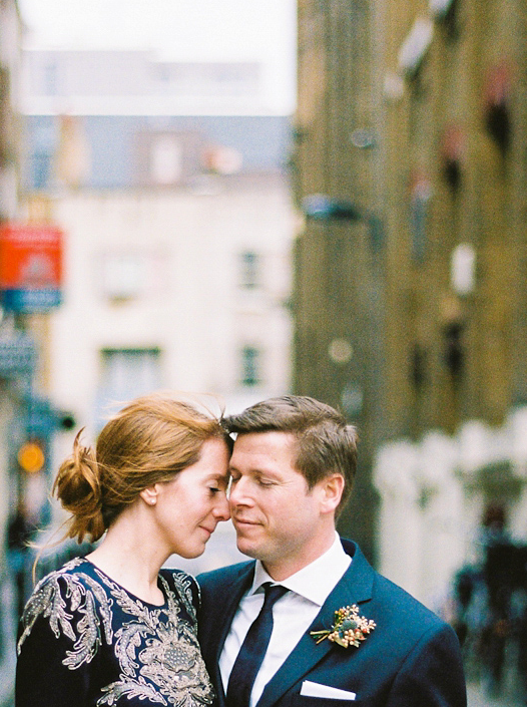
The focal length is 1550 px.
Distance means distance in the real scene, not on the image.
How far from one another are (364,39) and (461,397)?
16396 mm

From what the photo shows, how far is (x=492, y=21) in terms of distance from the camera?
57.0 feet

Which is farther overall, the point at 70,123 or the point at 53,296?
the point at 70,123

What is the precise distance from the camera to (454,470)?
18.8m

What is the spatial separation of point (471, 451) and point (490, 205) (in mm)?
2715

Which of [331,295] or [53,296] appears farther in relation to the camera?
[331,295]

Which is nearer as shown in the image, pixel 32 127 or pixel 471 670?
pixel 471 670

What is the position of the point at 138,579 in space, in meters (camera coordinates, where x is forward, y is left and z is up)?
(2.88, 0.24, -0.42)

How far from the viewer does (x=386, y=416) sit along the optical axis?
86.3 ft

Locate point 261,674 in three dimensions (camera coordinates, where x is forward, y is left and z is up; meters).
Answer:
(2.76, 0.00, -0.58)

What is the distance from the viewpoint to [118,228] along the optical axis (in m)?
56.9

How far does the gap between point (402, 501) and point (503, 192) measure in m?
8.09

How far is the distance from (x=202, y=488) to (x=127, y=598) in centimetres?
25

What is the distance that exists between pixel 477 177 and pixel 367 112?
17120mm

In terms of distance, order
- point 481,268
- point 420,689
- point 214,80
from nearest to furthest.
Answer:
point 420,689, point 481,268, point 214,80

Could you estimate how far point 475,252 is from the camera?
17.5m

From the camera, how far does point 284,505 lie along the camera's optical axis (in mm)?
2732

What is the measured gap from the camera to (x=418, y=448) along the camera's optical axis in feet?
76.5

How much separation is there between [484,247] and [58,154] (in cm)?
4565

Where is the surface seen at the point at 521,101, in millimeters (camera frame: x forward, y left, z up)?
(14743, -2398, 2321)

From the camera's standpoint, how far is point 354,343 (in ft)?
114

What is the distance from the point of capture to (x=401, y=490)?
24385 millimetres

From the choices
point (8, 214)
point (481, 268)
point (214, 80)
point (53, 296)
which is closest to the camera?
point (481, 268)
